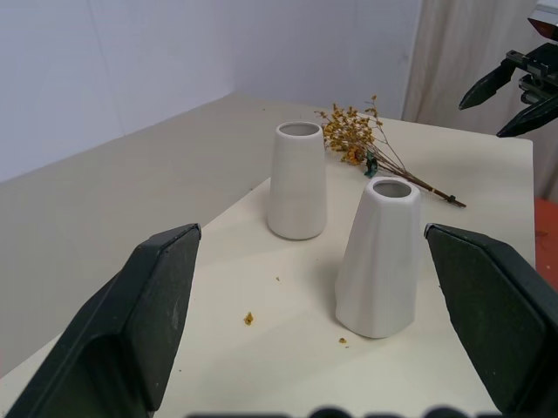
<question>What's the distance from my viewpoint to the spot at pixel column 366, row 224 in centimeters?</question>
<answer>27.4</answer>
<question>Quick one: the spot at pixel column 13, row 147 nearer the lens than the spot at pixel column 252, row 246?</question>
<answer>nope</answer>
<question>Find the distance between the spot at pixel column 396, row 247 and the camera. Give it in centimeters.</question>
<answer>28.0</answer>
<question>From the camera, how far is the spot at pixel column 493, row 311 in centimeters?</question>
<answer>7.2</answer>
<question>Is the spot at pixel column 306, row 269 farther from the camera than the spot at pixel column 233, row 233?</question>
<answer>nope</answer>
<question>If you measured straight from the spot at pixel column 306, row 269 to the spot at pixel column 233, row 233 with a ruler, what would you get in centimeters?</question>
<answer>12.3</answer>
<question>I'm wondering how far the spot at pixel column 493, row 311 is from the spot at pixel column 252, row 246. Give it in centimeters.</question>
<answer>38.7</answer>
